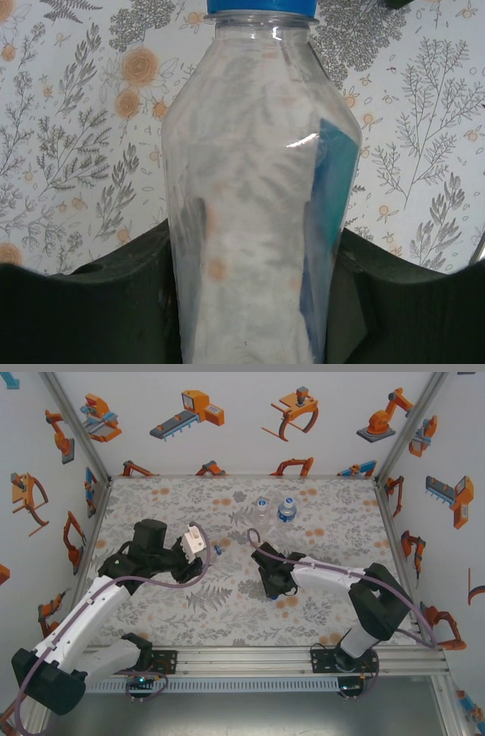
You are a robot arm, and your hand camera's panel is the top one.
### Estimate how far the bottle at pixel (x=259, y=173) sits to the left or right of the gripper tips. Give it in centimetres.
0.1 cm to the right.

